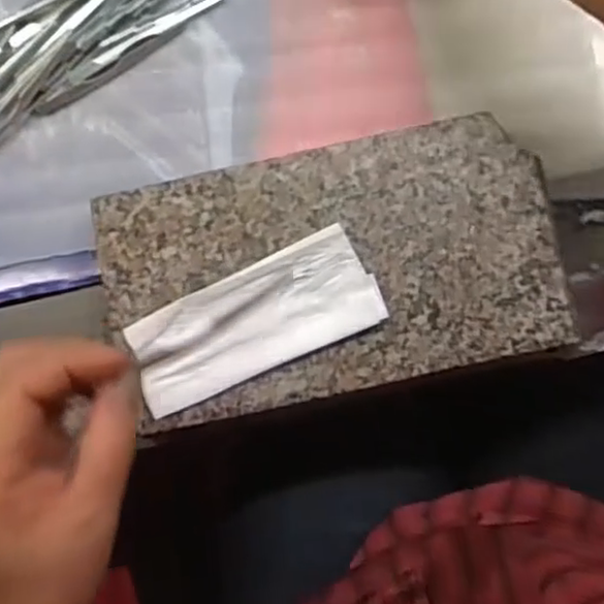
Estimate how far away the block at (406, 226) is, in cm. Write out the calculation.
Endpoints: (105, 324), (555, 226)
True size: about 25.8 cm
Size in the image = sqrt((555 - 105)^2 + (324 - 226)^2) = 461 px
Focal length: about 680 px
Distance from the camera = focal length * true size / size in the image = 680 * 25.8 / 461 = 38.1 cm
